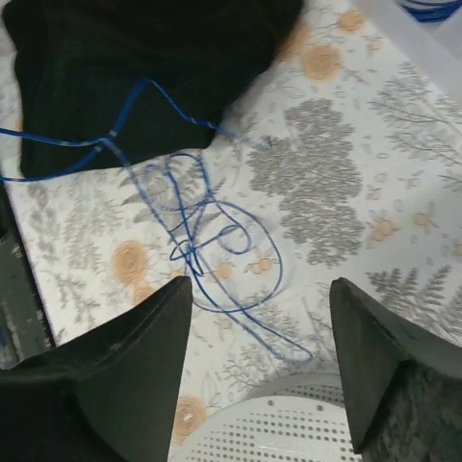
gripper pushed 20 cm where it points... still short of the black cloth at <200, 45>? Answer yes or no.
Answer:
yes
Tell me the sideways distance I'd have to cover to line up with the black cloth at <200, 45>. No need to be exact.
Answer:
left by 5 cm
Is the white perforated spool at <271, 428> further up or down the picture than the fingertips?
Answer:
down
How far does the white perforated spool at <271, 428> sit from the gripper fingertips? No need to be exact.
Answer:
14 cm
